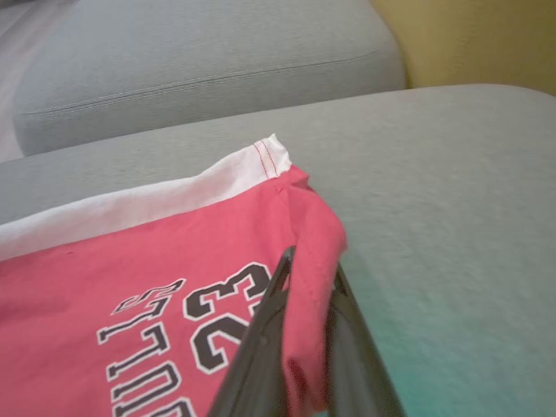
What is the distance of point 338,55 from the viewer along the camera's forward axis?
1.207 ft

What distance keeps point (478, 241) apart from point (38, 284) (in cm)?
22.7

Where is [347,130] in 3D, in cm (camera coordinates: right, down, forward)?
(5.4, -6.0, 22.4)

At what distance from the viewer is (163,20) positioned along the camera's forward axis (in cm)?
42.3

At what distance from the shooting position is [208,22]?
407 millimetres

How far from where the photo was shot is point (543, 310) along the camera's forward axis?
11.6 centimetres

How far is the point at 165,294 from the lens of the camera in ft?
0.427

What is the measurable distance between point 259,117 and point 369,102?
0.318ft

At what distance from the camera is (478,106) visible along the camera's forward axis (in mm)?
232

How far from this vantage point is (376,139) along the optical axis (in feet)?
0.694

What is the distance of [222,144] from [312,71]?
204mm

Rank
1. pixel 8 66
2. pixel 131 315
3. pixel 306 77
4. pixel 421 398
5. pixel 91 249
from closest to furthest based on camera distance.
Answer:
pixel 421 398 → pixel 131 315 → pixel 91 249 → pixel 306 77 → pixel 8 66

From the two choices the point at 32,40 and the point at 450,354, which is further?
the point at 32,40

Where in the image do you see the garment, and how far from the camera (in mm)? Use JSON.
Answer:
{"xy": [108, 277], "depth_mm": 145}

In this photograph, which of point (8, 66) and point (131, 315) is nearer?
point (131, 315)

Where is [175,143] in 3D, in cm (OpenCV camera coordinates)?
(-8.2, -5.1, 24.1)

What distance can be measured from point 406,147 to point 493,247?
0.091 metres

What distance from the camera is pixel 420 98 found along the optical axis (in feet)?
0.823
